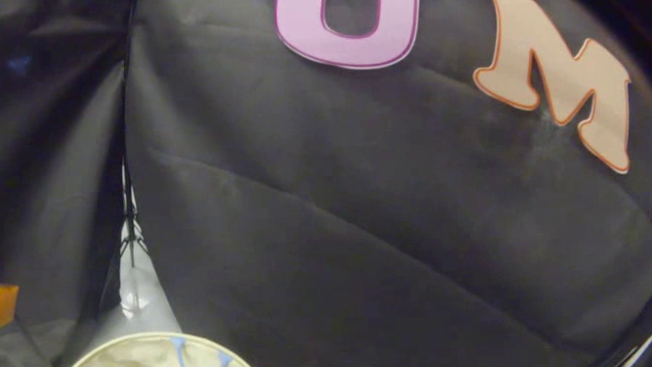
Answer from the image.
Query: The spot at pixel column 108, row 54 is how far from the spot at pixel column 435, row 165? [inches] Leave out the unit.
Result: 29.8
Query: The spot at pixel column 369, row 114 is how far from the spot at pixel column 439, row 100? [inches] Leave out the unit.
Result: 4.9
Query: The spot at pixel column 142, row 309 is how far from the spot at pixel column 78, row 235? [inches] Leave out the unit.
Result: 17.9
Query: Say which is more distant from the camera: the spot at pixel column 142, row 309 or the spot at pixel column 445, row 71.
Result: spot at pixel column 142, row 309
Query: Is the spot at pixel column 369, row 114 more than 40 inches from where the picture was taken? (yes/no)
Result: no
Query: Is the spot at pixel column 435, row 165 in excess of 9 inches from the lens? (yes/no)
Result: yes
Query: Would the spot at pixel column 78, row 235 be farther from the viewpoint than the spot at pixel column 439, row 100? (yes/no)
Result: yes
